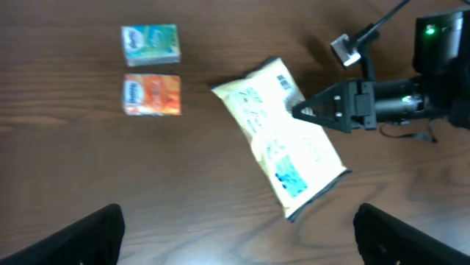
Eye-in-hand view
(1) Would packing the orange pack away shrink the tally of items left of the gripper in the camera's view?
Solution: Yes
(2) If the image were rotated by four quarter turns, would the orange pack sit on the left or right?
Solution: Left
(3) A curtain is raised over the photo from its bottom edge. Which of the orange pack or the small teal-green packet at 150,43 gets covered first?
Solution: The orange pack
